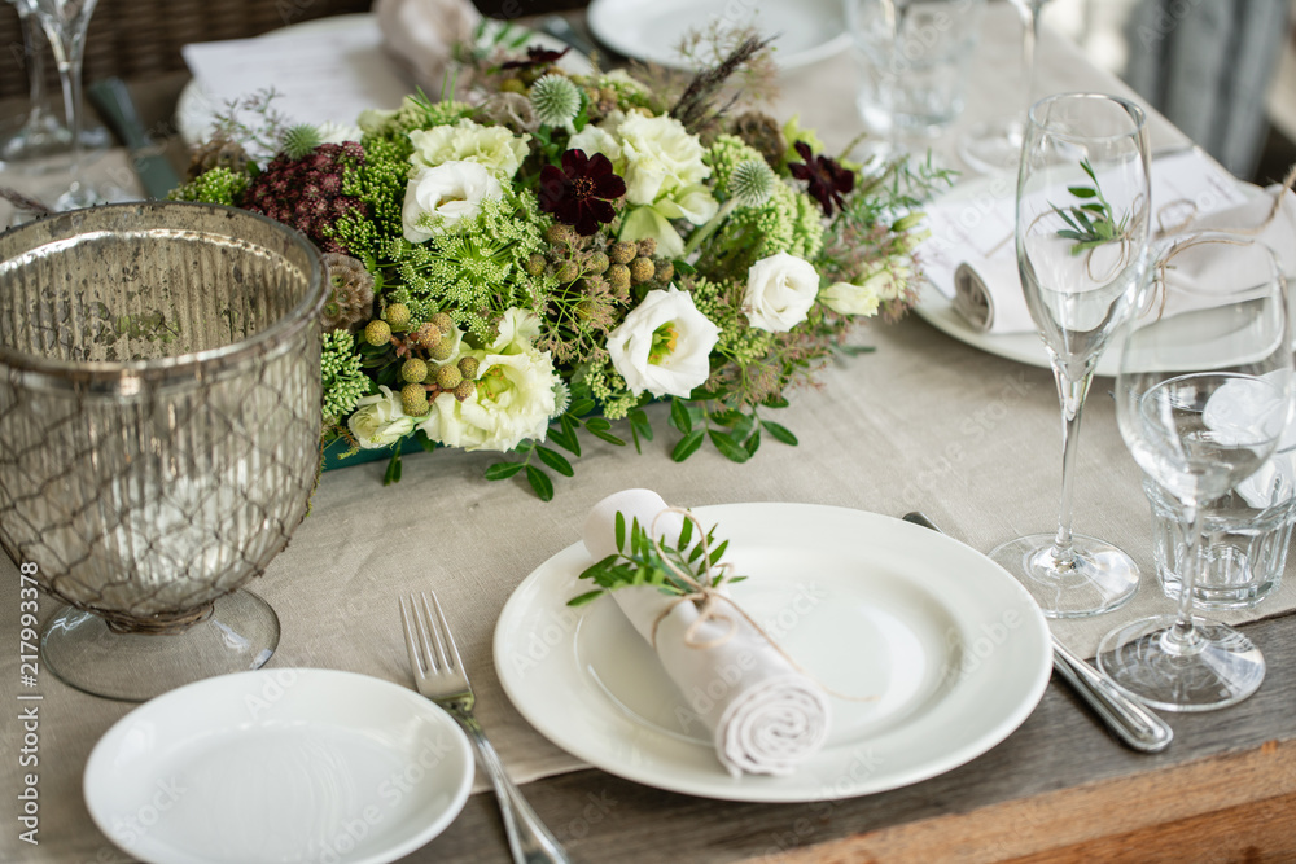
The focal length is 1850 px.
For the log: distance between the silver knife at (x=1098, y=691) and the brown twine bow at (x=713, y=597)? Answer: Around 18.7cm
The spot at (x=1237, y=639) from the wine glass at (x=1080, y=307), distance? Answer: Around 17.8cm
More than 170cm between the camera and the olive sprig on napkin at (x=657, y=562)? True or false? Answer: False
Guess how far the brown twine bow at (x=713, y=597) is from the lens. Answer: Around 83.4cm
What distance separates the white dinner plate at (x=826, y=625) from the camera? Answer: Around 89.4cm
Let me know the depth of the spot at (x=748, y=533). Answer: Around 93.8cm
What's the depth of the silver knife at (x=1098, y=691) in this frame? Answer: Around 86.0cm
Need depth of the wine glass at (x=1080, y=307) from the camera. Answer: Around 88.8cm
